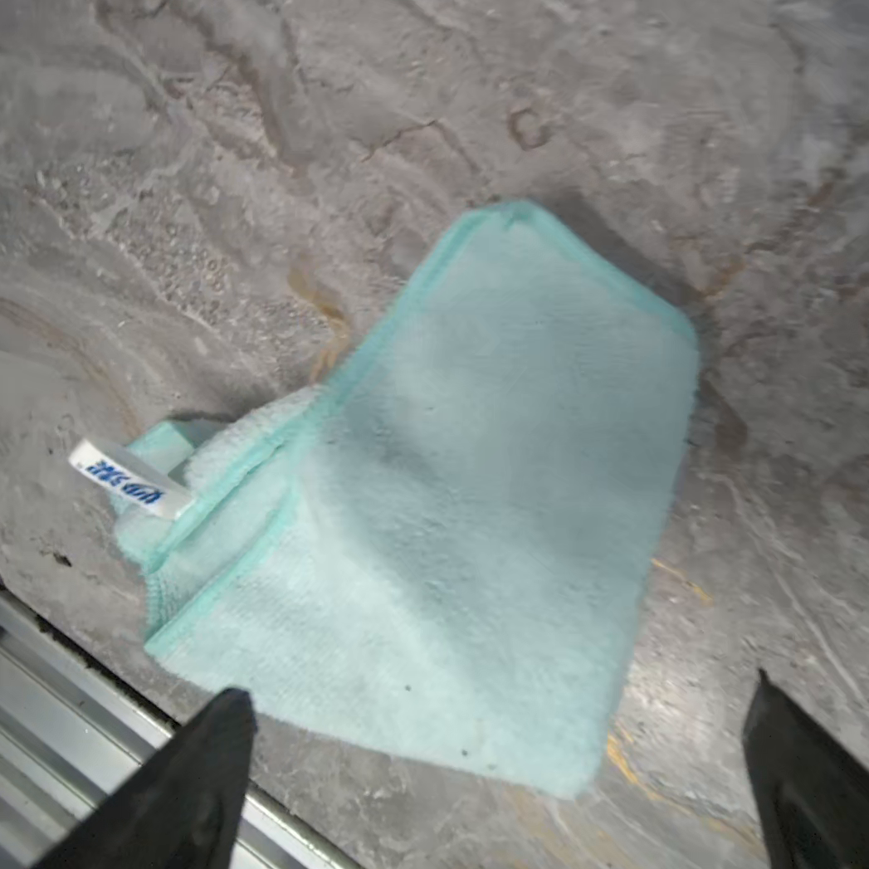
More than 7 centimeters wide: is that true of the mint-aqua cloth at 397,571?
yes
